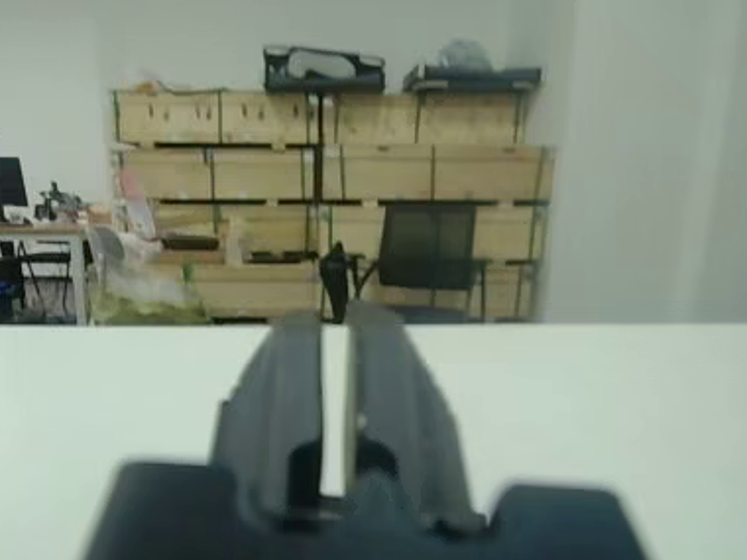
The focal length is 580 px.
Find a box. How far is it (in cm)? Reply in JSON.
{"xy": [252, 116], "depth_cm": 269.0}
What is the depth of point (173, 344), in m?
0.59
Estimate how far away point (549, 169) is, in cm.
251.8
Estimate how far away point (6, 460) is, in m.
0.33
